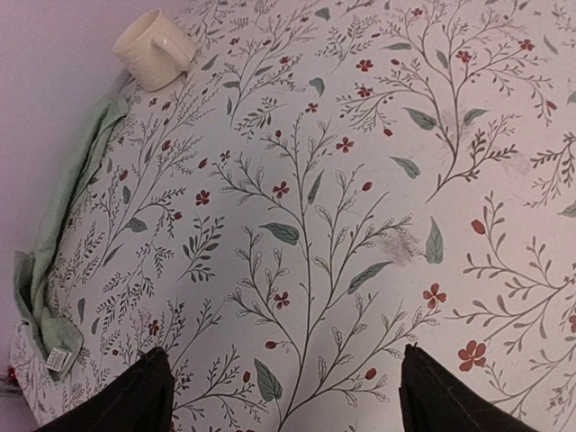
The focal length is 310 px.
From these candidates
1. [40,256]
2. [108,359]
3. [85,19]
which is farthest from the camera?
[85,19]

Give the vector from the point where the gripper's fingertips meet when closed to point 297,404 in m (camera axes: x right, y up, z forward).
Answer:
(0.008, -0.076, 0.083)

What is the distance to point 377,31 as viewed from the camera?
27.4cm

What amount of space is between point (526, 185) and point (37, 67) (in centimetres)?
60.3

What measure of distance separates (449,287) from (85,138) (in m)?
0.484

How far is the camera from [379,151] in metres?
0.223

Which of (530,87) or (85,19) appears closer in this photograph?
(530,87)

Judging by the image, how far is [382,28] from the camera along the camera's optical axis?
0.896ft

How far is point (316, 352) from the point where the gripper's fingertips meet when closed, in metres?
0.103

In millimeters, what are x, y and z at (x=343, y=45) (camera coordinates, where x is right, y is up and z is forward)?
(60, 173, 284)

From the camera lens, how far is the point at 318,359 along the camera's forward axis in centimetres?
18.4

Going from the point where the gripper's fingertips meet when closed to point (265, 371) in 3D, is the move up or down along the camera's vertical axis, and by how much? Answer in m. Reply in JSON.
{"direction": "down", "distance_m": 0.059}

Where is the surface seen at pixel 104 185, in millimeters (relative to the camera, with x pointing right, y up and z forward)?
(-240, 34, 360)

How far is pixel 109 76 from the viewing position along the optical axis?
1.439ft

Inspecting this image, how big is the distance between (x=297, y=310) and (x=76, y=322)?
27.9 centimetres

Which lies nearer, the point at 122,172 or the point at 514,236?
the point at 514,236

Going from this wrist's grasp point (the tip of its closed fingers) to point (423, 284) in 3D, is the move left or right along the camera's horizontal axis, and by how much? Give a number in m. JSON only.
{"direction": "right", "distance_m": 0.086}

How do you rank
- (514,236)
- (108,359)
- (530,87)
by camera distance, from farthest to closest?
(108,359) → (530,87) → (514,236)

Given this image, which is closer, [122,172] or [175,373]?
[175,373]

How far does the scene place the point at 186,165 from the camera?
303 millimetres

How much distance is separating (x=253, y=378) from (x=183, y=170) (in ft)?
0.687

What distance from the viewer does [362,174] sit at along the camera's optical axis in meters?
0.222

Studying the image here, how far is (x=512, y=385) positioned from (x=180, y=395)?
0.240 meters

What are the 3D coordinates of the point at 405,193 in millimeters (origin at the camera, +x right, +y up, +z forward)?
(84, 13, 203)

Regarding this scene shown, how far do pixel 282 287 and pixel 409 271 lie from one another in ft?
0.289

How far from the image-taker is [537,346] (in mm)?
130

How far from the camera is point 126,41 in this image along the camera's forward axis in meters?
0.358
